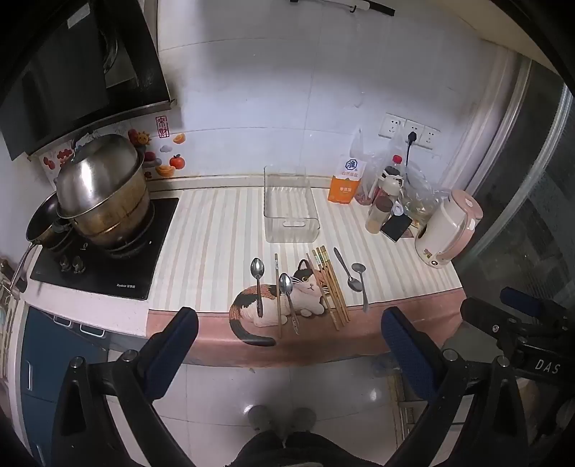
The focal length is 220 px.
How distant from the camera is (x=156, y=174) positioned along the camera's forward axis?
2.406 ft

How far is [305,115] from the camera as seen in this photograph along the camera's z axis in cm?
63.4

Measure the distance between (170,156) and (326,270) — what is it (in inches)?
27.17

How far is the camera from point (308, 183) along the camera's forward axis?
30.56 inches

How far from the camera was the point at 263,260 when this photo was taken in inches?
23.25

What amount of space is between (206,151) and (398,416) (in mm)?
1679

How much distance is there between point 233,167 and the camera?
0.76 metres

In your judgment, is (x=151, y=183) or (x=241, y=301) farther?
(x=151, y=183)

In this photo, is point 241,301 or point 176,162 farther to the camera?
point 176,162

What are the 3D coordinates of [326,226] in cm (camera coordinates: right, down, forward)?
(12.0, -6.8, 70.6)

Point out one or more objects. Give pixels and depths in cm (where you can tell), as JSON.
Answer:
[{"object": "pink kettle", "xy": [449, 229], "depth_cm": 53.9}, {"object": "single chopstick", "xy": [277, 295], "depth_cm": 52.3}, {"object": "phone", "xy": [396, 227], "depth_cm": 73.4}, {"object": "clear plastic bin", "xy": [290, 208]}, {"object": "spoon", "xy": [257, 283], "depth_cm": 53.6}, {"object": "salt packet", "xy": [344, 183], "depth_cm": 73.7}]

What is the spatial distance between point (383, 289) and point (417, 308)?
12.3 centimetres

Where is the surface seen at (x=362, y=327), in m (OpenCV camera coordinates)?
(0.177, 0.195, 0.488)

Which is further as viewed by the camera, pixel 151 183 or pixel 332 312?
pixel 151 183

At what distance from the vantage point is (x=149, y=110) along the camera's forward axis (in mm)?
505

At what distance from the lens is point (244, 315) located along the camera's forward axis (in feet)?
1.56

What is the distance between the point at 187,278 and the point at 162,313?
11.7cm

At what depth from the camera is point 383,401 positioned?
0.98 meters
